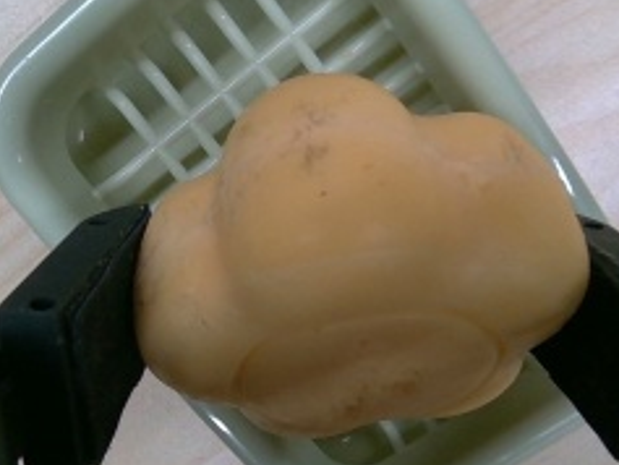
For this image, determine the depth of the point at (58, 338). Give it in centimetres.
approximately 6.6cm
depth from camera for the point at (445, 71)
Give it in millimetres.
approximately 104mm
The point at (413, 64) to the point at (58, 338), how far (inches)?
approximately 3.3in
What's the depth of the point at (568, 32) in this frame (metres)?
approximately 0.124m
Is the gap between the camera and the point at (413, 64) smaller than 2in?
no
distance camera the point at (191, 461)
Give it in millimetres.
approximately 153mm
